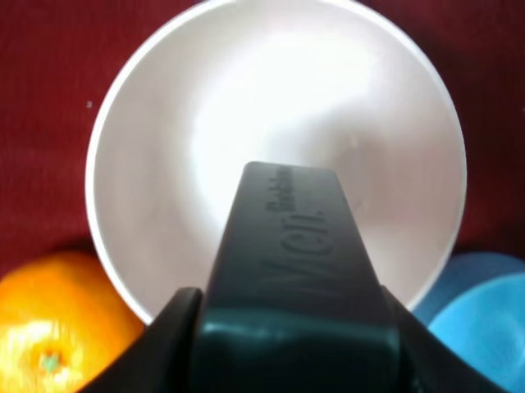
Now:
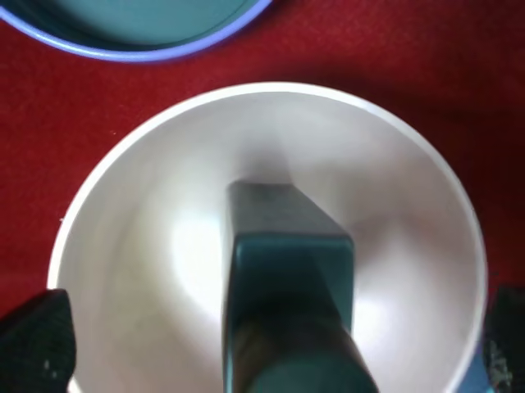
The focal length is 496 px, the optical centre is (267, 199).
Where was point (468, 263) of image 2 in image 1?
[449, 177]
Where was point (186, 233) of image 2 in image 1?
[201, 135]
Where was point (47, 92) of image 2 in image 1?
out of view
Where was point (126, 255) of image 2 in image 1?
[148, 142]
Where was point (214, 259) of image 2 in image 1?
[223, 163]
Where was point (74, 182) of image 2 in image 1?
[104, 74]
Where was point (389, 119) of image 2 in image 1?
[400, 38]
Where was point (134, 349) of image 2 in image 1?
[148, 223]
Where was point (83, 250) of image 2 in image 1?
[116, 122]
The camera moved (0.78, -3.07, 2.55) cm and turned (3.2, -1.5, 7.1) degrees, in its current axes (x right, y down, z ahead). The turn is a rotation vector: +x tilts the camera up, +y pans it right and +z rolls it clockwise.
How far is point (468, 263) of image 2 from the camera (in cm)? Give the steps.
In image 1: (449, 177)
Lens distortion: small
With the camera's turn undone = (449, 177) rotated by (-3.2, 1.5, -7.1) degrees = (461, 181)
Parallax in y = 181 - 263 = -82 px
Pixels from centre = 181 - 199 = -18 px
Depth = (focal length · move down - pixels from centre · move ahead) / parallax = (496 · (-3.07) - (-18) · 2.55) / (-82) = (-1522.72 - (-45.9)) / (-82) = -1476.82 / (-82) = 18.0 cm
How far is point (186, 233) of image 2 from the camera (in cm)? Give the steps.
In image 1: (201, 135)
Lens distortion: small
With the camera's turn undone = (201, 135) rotated by (-3.2, 1.5, -7.1) degrees = (209, 171)
Parallax in y = 171 - 233 = -62 px
Pixels from centre = 171 - 199 = -28 px
Depth = (focal length · move down - pixels from centre · move ahead) / parallax = (496 · (-3.07) - (-28) · 2.55) / (-62) = (-1522.72 - (-71.4)) / (-62) = -1451.32 / (-62) = 23.4 cm
